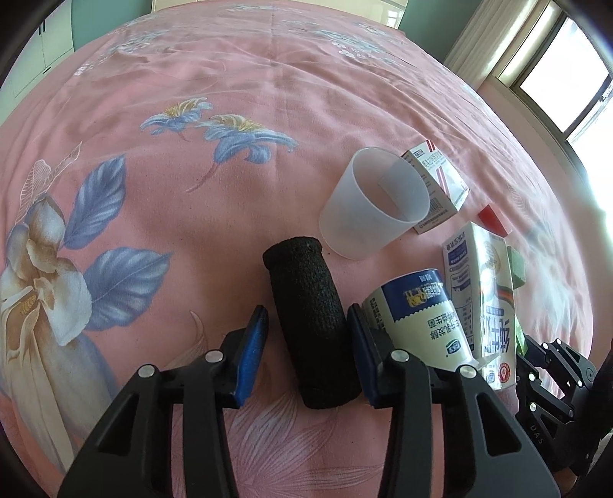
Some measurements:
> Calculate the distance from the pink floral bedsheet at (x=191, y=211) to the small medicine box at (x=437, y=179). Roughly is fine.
roughly 16 cm
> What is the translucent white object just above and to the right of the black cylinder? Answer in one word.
Cup
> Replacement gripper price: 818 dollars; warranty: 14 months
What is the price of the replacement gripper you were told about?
818 dollars
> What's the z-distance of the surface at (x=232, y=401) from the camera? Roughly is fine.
roughly 6 cm
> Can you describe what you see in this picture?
My black gripper is reaching toward a dark cylindrical object on a pink floral sheet, with a translucent cup, a blue-and-white container and some small boxes next to it.
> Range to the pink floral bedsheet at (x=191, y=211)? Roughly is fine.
roughly 13 cm
